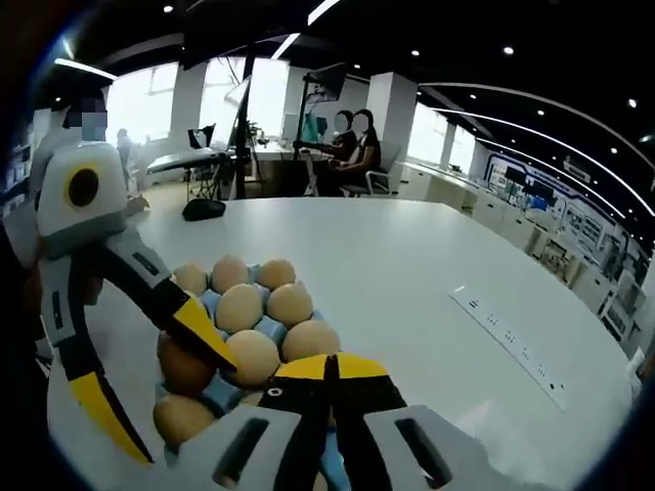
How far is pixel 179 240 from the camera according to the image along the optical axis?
308 mm

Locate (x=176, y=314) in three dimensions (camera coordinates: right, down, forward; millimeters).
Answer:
(-91, 36, 100)

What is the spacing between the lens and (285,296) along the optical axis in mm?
170

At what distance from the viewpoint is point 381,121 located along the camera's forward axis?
334.9cm

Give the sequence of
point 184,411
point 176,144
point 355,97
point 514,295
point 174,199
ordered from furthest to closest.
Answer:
point 355,97 → point 176,144 → point 174,199 → point 514,295 → point 184,411

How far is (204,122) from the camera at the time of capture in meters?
3.039

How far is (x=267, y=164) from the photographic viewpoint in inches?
74.07

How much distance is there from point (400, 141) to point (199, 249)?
4.324 m

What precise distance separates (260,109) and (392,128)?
2.522 meters

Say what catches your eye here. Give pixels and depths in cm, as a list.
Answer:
- egg tray (268, 329): 15.4 cm

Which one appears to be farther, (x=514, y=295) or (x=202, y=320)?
(x=514, y=295)

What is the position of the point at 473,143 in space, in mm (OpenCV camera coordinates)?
(4388, -3364, 4948)

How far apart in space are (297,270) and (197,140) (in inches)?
89.80

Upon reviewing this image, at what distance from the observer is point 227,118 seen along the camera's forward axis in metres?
0.511

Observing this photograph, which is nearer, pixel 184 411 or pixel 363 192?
pixel 184 411

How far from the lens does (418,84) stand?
309.7 cm

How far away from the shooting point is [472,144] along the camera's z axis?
4.950 metres

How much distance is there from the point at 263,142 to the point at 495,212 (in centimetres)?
304.5
